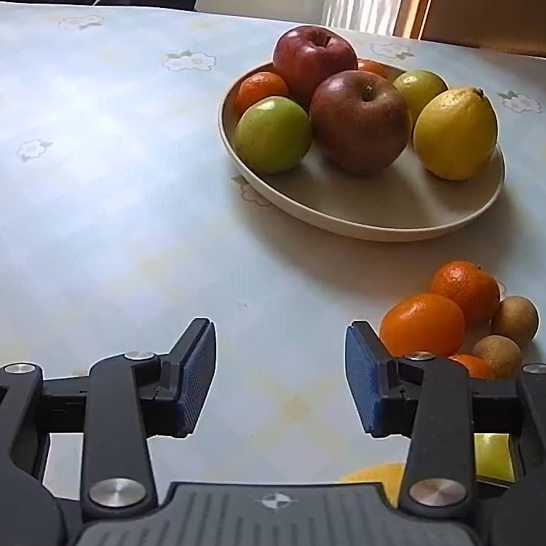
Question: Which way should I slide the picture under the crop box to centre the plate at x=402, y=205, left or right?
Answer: Left

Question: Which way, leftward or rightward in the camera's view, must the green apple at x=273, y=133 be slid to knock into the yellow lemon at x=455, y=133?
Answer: Rightward

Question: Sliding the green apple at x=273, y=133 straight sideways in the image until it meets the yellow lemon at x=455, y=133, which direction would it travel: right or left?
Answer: Right

